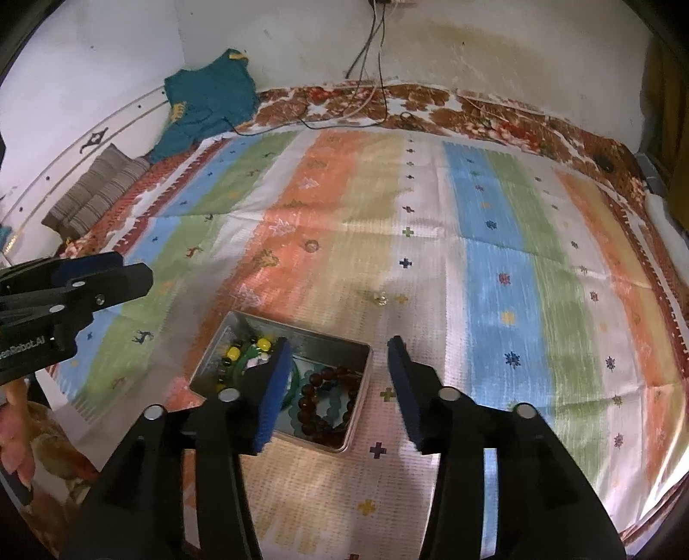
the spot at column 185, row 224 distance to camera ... 42.4 cm
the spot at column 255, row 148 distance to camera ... 60.1 cm
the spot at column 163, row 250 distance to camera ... 38.8 cm
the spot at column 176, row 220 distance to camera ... 43.8 cm
